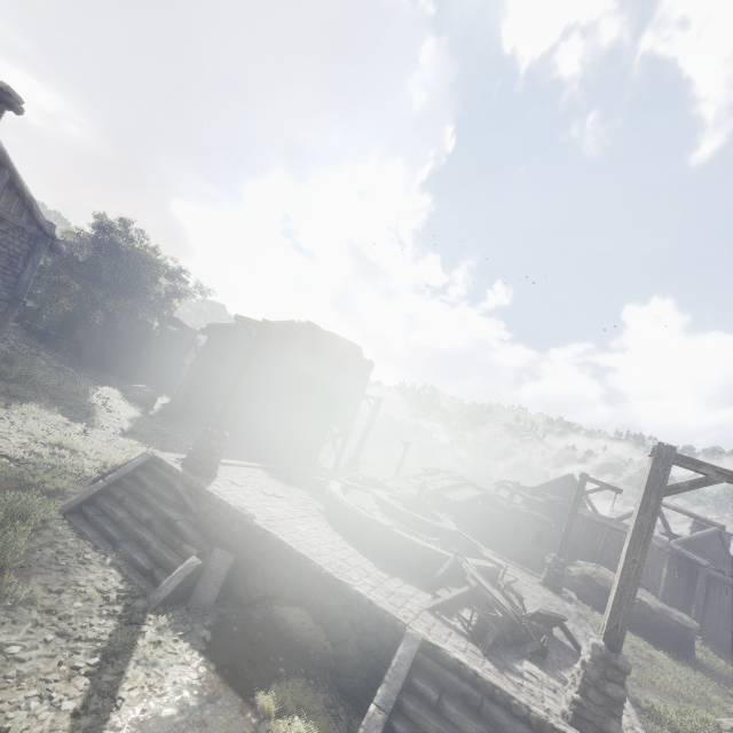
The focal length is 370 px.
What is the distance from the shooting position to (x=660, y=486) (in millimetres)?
6438

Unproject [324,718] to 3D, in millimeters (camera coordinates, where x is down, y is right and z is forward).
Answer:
(5330, -633, 5547)

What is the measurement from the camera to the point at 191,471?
1016cm

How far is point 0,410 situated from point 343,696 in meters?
15.0

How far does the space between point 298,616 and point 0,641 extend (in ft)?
17.1

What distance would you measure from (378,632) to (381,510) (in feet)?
18.9

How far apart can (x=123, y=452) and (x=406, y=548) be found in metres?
10.4

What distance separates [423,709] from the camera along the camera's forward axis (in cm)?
561

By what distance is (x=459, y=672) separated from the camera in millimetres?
5988

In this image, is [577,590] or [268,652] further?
[577,590]

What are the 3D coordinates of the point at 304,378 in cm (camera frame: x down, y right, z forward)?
(84, -436, 2561)

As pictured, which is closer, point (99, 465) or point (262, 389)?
point (99, 465)

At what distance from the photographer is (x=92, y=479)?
10.8 metres

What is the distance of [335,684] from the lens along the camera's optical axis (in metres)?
6.75

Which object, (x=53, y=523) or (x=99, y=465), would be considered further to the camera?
(x=99, y=465)

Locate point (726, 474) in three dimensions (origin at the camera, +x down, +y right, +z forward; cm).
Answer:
(182, 607, 618)

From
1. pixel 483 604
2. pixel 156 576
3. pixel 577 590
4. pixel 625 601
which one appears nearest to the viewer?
pixel 625 601

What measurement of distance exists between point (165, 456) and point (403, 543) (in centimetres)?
697

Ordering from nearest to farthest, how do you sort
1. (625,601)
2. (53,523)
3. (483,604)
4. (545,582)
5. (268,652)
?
(625,601), (268,652), (53,523), (483,604), (545,582)

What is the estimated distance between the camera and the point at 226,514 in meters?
8.59

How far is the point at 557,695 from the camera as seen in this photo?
6469 mm

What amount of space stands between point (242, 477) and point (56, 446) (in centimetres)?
633

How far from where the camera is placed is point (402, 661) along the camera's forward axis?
6.02 m
